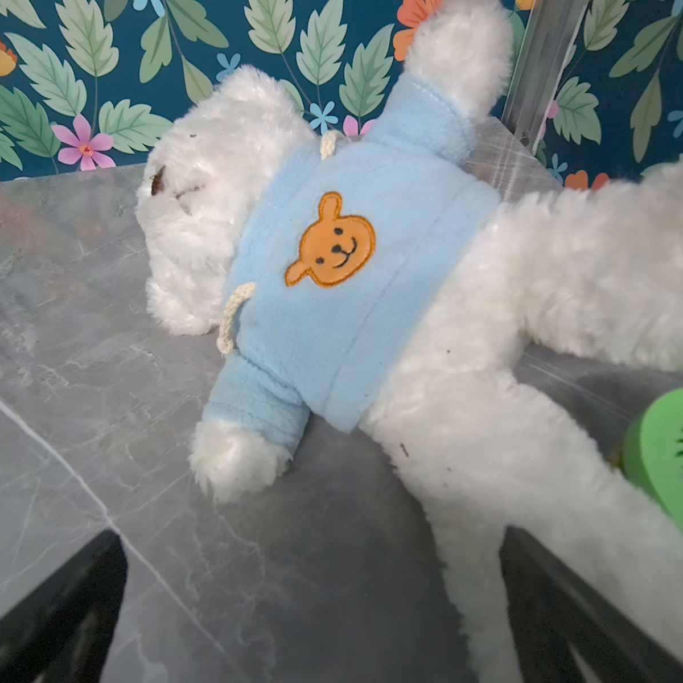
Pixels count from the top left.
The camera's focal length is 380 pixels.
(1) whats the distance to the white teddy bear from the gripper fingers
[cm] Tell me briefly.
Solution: 13.2 centimetres, roughly.
